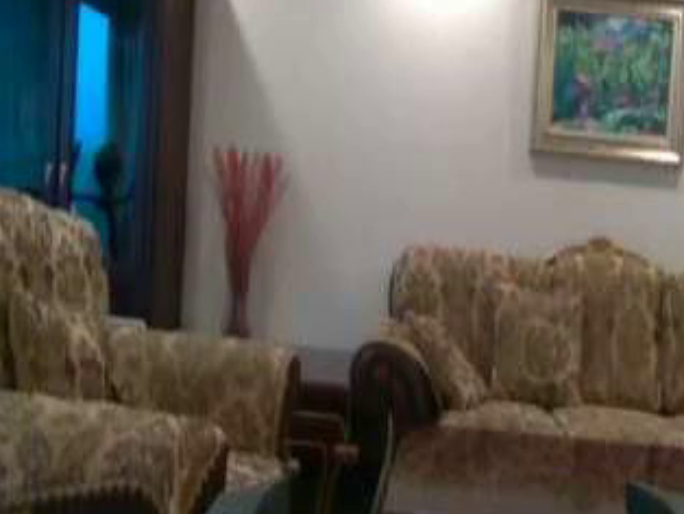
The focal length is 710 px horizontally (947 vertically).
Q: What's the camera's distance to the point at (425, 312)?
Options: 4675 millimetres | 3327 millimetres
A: 3327 millimetres
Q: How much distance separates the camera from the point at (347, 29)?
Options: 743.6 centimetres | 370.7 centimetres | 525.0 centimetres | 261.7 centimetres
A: 370.7 centimetres
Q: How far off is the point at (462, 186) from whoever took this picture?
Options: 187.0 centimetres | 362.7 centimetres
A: 362.7 centimetres
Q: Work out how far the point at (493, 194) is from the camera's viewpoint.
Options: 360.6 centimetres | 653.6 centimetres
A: 360.6 centimetres
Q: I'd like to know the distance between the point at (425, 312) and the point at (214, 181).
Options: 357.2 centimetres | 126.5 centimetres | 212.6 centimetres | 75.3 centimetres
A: 126.5 centimetres
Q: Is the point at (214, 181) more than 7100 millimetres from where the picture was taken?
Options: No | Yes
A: No
